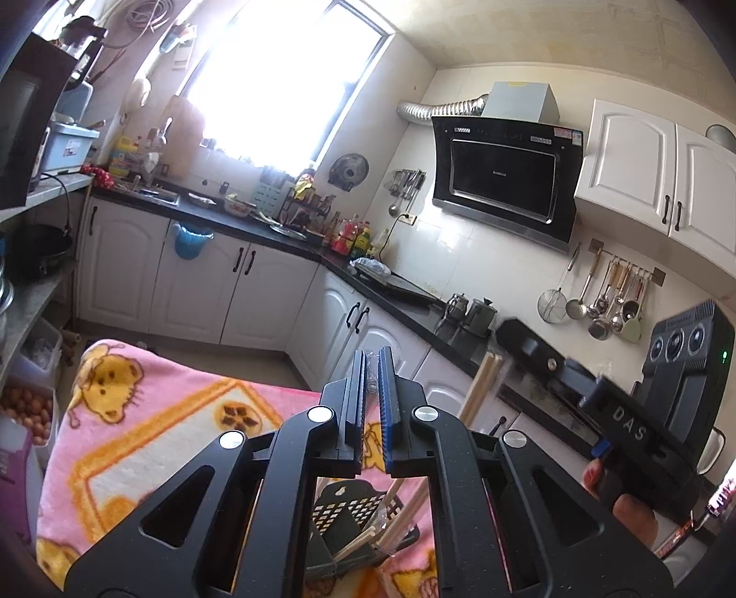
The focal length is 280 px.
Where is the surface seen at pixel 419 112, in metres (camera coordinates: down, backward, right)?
(-1.355, -1.798, 0.389)

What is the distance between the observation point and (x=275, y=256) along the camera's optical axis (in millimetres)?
1359

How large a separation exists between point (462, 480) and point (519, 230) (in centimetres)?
146.2

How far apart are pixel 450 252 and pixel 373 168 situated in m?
0.966

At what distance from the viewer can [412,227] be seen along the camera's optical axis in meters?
1.863

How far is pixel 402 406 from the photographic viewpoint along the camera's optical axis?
8.0cm

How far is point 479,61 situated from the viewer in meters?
1.597

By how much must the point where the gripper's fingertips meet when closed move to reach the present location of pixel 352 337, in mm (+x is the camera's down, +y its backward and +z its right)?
(162, -1132, -67)

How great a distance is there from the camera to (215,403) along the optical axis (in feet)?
1.442

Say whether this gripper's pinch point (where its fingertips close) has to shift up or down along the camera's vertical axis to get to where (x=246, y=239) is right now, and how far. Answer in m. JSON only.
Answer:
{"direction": "up", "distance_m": 0.287}

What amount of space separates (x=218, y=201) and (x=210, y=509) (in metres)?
1.779

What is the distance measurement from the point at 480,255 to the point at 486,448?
5.093 ft

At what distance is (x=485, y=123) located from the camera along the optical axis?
1.145 metres

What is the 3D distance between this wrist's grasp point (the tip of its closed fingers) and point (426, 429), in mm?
65

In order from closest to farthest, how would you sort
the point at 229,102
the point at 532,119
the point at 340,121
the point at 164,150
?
the point at 532,119 < the point at 164,150 < the point at 229,102 < the point at 340,121

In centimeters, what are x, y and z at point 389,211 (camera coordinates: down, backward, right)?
(-59.7, -201.9, 16.0)

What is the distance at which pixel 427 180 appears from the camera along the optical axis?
6.089 ft

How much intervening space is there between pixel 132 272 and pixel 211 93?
3.936 feet

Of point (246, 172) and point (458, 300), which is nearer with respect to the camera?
point (458, 300)

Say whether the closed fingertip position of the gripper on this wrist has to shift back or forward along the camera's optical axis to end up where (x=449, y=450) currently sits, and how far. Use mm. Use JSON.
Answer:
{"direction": "back", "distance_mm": 73}

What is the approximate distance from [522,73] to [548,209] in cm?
126.7

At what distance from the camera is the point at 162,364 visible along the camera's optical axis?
43.4cm

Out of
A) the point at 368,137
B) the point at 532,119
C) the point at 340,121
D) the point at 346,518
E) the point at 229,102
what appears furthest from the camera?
the point at 368,137

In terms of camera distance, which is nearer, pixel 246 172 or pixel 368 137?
pixel 246 172

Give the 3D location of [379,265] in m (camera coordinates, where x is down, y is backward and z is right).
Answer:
(-0.160, -1.631, 0.068)

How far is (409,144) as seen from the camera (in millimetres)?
2038

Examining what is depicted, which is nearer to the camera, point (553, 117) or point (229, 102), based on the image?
point (553, 117)
